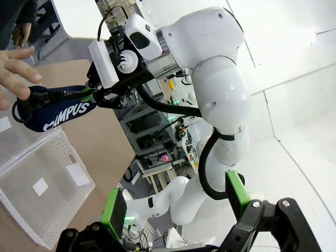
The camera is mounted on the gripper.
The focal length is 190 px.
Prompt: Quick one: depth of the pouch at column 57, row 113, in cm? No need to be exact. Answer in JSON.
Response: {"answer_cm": 33}

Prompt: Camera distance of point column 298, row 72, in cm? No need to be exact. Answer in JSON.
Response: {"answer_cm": 362}

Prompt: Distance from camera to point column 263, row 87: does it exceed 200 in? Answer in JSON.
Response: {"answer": false}

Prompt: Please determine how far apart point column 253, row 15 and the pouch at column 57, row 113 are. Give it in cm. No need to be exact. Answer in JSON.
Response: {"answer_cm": 435}

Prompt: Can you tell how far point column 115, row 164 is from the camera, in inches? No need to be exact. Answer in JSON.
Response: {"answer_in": 34}

